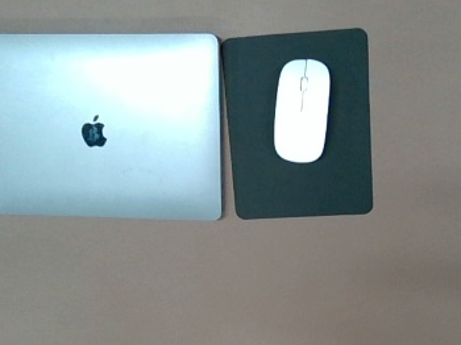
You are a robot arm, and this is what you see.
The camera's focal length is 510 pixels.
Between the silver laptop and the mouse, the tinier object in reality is the mouse.
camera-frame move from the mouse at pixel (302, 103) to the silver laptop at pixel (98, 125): 24.0 cm to the left, 1.9 cm down and 2.6 cm forward
